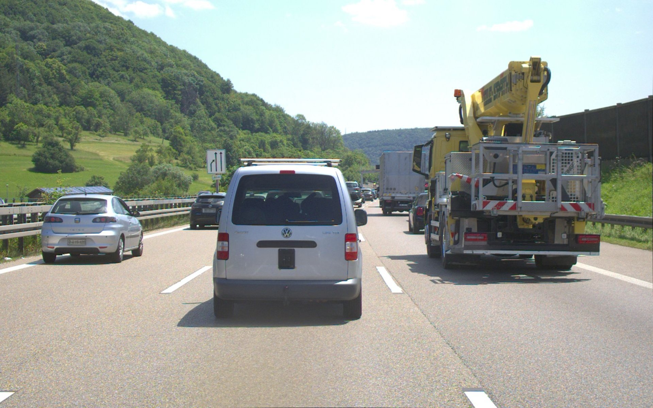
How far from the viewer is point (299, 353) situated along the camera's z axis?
10.9 m

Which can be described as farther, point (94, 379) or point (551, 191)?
point (551, 191)

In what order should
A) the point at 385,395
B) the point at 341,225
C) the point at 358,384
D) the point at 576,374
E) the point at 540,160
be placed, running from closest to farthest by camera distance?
the point at 385,395 < the point at 358,384 < the point at 576,374 < the point at 341,225 < the point at 540,160

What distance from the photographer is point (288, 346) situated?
36.9 feet

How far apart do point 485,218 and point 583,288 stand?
3421 millimetres

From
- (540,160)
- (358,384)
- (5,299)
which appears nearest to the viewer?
(358,384)

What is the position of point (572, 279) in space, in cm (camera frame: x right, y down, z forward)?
(416, 133, 1949)

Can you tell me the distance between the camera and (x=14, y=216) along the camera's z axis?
2771 centimetres

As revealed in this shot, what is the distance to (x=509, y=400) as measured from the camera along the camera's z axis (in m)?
8.43

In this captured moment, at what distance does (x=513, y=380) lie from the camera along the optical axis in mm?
9250

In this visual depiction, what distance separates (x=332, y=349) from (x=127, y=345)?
2023 millimetres

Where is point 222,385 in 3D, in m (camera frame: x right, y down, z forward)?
(-0.79, 1.45, 9.14)

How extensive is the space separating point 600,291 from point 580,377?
8.02m

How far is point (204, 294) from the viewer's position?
16.8 meters

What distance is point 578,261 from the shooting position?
21.6 metres

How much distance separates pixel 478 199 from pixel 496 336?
879 centimetres

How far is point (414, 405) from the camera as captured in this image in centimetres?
825

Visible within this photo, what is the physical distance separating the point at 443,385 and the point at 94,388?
268 centimetres

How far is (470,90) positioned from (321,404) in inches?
739

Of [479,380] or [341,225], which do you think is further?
[341,225]

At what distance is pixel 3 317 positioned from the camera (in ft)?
45.3

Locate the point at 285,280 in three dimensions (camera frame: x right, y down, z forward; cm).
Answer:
(-42, 88, 1283)

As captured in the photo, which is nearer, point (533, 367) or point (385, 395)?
point (385, 395)
